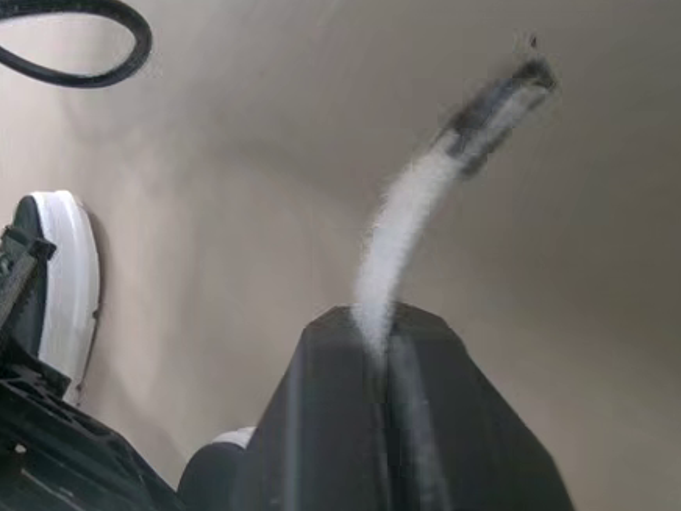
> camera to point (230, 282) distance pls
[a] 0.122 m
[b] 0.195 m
[b]
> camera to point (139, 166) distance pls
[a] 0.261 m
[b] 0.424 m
[a]
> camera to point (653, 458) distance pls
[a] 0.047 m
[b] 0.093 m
[b]
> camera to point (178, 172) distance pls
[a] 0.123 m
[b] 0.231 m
[b]
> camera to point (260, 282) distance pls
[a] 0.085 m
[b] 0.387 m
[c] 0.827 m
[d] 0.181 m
[d]
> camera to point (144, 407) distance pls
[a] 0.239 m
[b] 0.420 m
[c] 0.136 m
[a]
